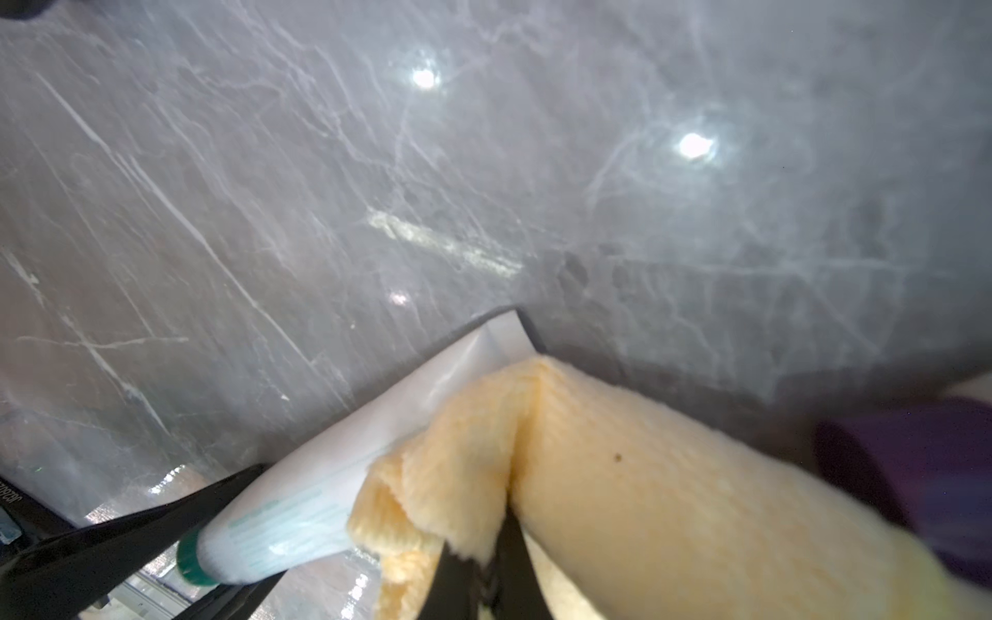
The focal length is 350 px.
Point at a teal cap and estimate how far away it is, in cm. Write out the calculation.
Position in the image: (191, 571)
Endpoints: (183, 535), (202, 586)
Size in pixels = √((202 - 183)² + (586 - 535)²) = 54 px
Actual size ≈ 1.9 cm
Distance from the camera = focal length × actual size / size in pixels = 350 × 1.9 / 54 = 12.3 cm
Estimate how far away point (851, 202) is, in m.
0.062
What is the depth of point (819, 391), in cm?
7.3
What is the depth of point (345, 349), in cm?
11.1
